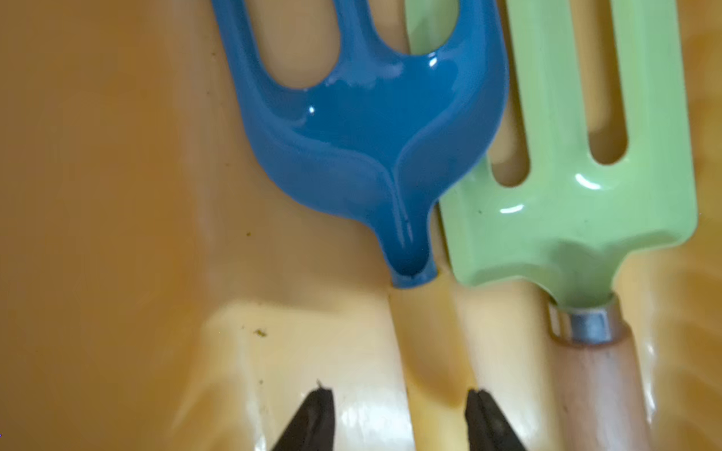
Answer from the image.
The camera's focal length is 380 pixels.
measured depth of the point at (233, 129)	4.4 in
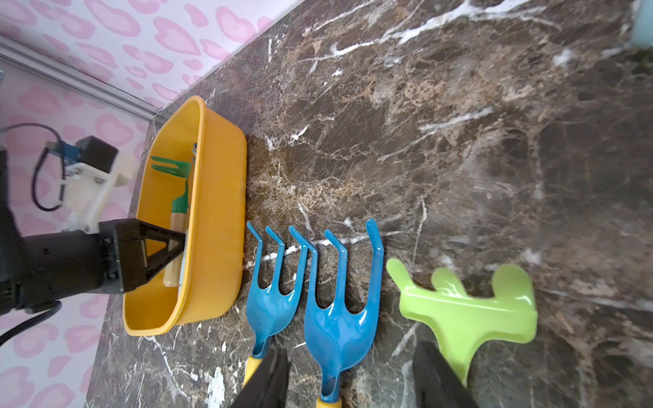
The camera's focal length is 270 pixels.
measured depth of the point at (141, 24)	18.6 in
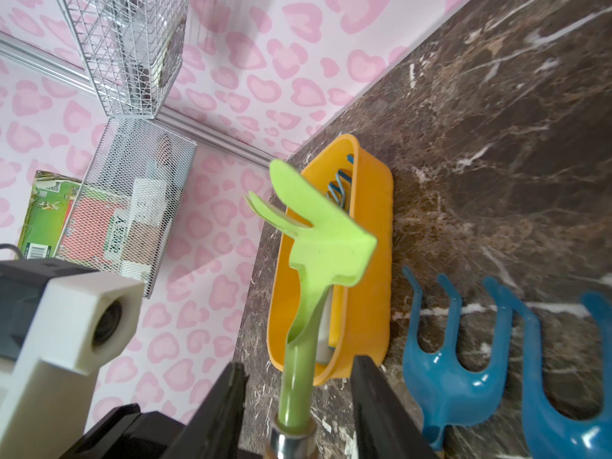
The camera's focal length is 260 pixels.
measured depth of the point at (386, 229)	10.6 in
